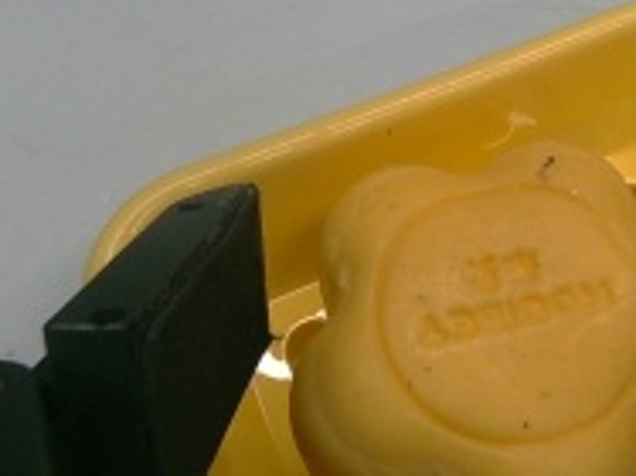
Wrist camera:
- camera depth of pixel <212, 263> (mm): 83
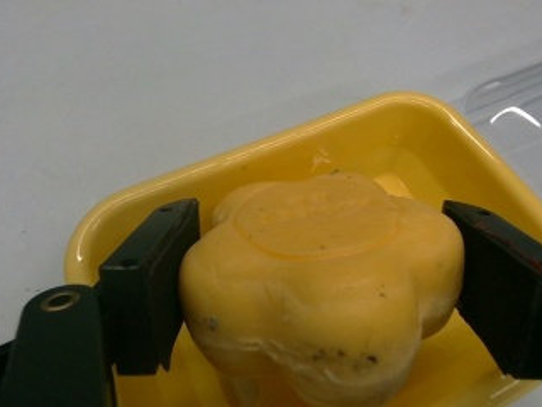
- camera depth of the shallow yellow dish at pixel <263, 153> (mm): 114
